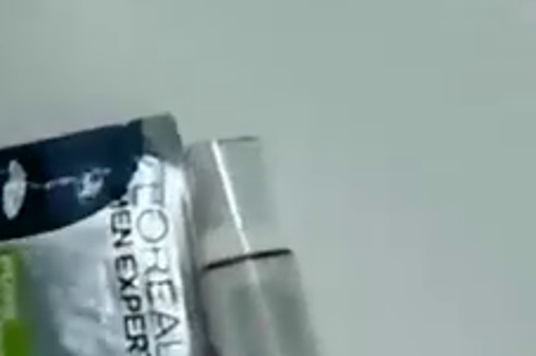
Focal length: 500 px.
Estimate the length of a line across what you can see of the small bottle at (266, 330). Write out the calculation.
Actual size ≈ 2.8 cm
Opposite edges: (212, 345), (310, 319)
Apparent size = √((310 − 212)² + (345 − 319)²) = 101 px
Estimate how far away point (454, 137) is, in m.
0.192
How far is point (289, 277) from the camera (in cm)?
13.9
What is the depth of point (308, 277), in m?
0.164
